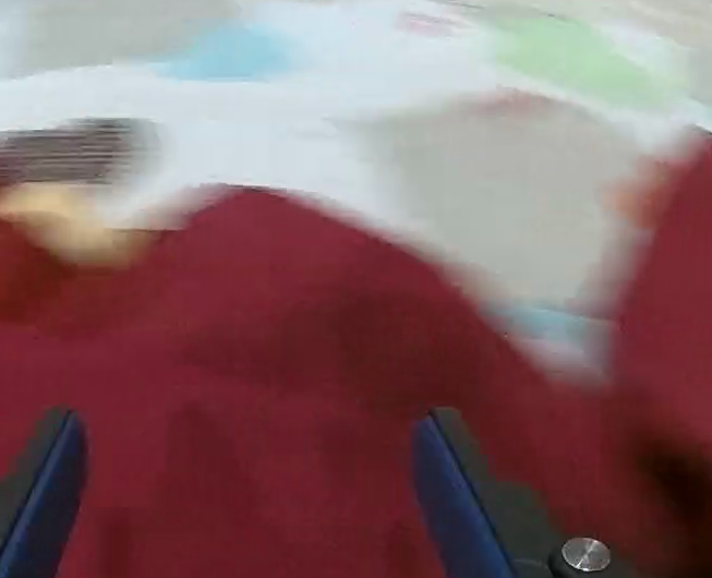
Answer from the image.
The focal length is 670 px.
Checking: how far is pixel [694, 194] from my camera right now? Reply in plain English.
Around 10.3 inches.
Distance, pixel [595, 0] to pixel [694, 194]? Reply in plain English.
My estimate is 7.3 inches.
Depth of pixel [312, 344] from the viewer? Reply in plain English.
About 7.5 inches.
Does pixel [140, 514] lie farther from the camera than pixel [595, 0]?
No.
Estimate how far pixel [461, 202] lies from pixel [175, 275] in the physical scene. Reply in plain English.
Roughly 4.5 inches.
Estimate the distance between the camera and pixel [175, 275]. Reply in plain English.
Roughly 7.7 inches.
dist pixel [312, 344] to pixel [140, 514]? Reply in plain English.
approx 2.6 inches
